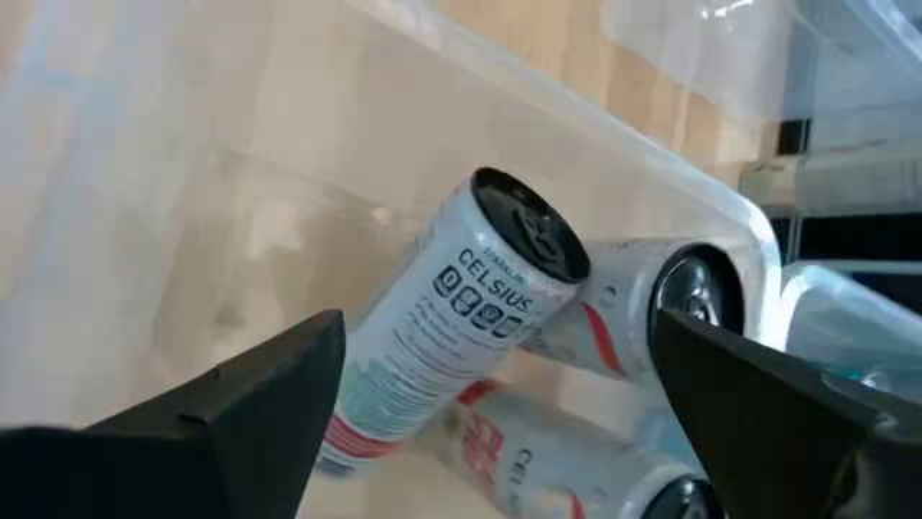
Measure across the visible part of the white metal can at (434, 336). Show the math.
Actual span ~ 4.9 cm
Edges: (388, 291), (478, 378)
Apparent span = sqrt((478 - 388)**2 + (378 - 291)**2) = 125 px
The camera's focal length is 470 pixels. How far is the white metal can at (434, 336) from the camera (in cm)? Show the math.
Depth = focal length * actual span / apparent span = 470 * 4.9 / 125 = 18.4 cm
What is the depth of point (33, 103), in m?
0.194
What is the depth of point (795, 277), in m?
0.215
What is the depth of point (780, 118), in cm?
43.1
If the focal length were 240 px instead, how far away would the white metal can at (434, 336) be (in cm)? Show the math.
Depth = focal length * actual span / apparent span = 240 * 4.9 / 125 = 9.4 cm
